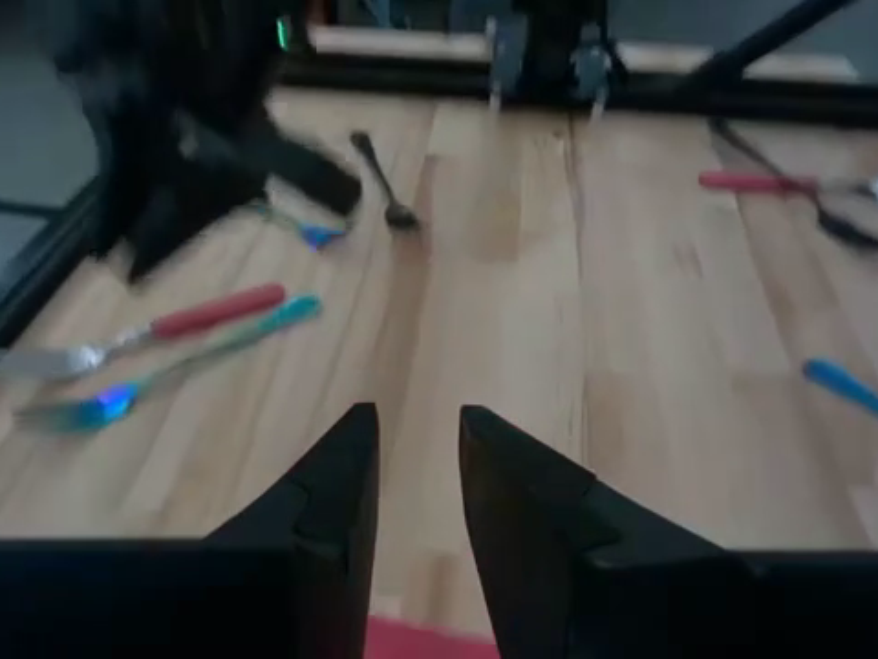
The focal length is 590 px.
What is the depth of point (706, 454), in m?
0.34
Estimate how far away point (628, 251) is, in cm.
46.9
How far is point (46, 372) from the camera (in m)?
0.39
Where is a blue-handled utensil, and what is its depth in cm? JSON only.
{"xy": [85, 414], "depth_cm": 36.4}
